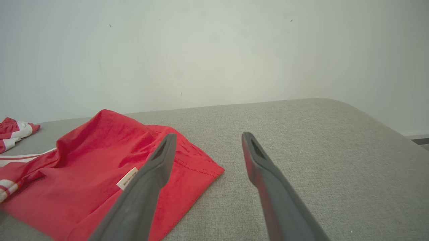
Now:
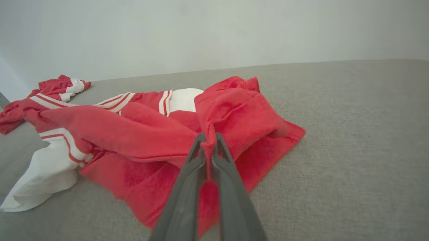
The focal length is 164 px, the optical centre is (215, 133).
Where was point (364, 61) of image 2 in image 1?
[283, 103]
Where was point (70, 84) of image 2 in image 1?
[16, 128]
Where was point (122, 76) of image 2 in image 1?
[76, 114]
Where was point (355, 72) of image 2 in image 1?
[273, 113]
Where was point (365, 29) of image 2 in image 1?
[286, 76]
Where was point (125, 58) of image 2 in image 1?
[79, 98]
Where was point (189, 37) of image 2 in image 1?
[144, 80]
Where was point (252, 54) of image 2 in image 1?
[202, 95]
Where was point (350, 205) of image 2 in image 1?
[249, 226]
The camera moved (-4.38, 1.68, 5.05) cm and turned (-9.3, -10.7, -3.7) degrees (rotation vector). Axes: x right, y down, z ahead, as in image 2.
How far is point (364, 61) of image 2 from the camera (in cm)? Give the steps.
In image 1: (283, 103)
Lens distortion: too large to triangulate
Depth ≈ 32.5 cm
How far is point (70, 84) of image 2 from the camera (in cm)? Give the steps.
In image 1: (16, 128)
Lens distortion: too large to triangulate
Depth ≈ 44.7 cm
